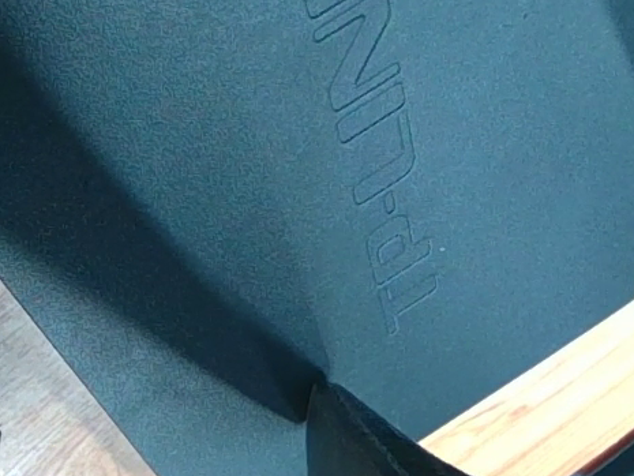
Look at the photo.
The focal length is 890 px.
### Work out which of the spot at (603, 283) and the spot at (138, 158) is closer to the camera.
the spot at (138, 158)

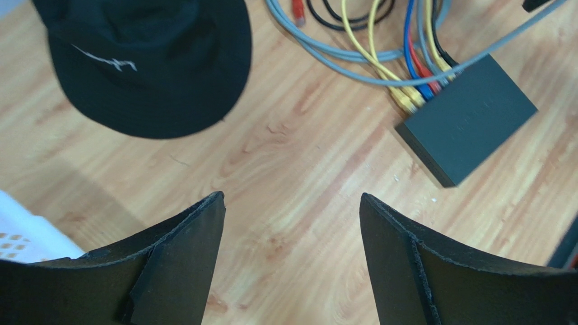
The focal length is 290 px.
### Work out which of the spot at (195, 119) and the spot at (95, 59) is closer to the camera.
the spot at (95, 59)

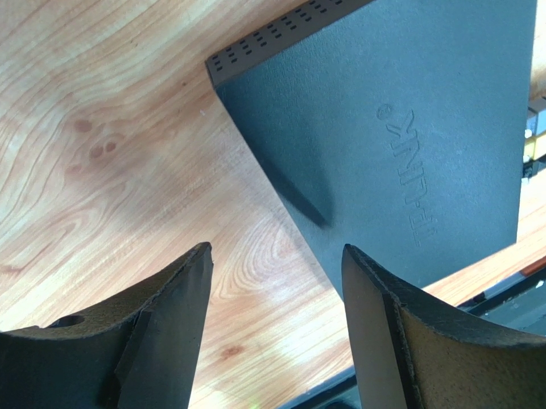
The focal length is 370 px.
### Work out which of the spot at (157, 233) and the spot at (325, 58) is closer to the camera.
the spot at (325, 58)

